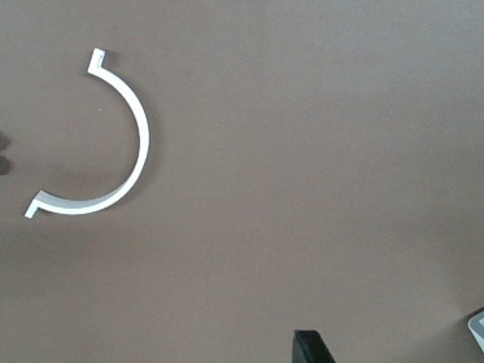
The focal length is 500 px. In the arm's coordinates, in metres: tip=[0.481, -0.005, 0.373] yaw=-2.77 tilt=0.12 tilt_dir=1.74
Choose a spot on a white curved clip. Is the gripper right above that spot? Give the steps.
White curved clip: at (47, 201)
Where the gripper would land: (178, 140)
Gap right in the picture ~ -0.142 m
Gap up in the picture ~ -0.063 m
Picture right, in the arm's axes = (cos(yaw), sin(yaw)) = (cos(-2.77), sin(-2.77)) = (-0.932, -0.363)
Picture up, in the arm's axes = (-sin(yaw), cos(yaw)) = (0.363, -0.932)
Move = gap right * picture right + gap up * picture up = -0.142 * (-0.932, -0.363) + (-0.063) * (0.363, -0.932) = (0.109, 0.110) m
Target = tip + move = (0.481, -0.005) + (0.109, 0.110) = (0.590, 0.105) m
Distance to move = sqrt(0.109**2 + 0.110**2) = 0.155 m
Lined up (within 0.02 m)? 0.155 >= 0.02, so no
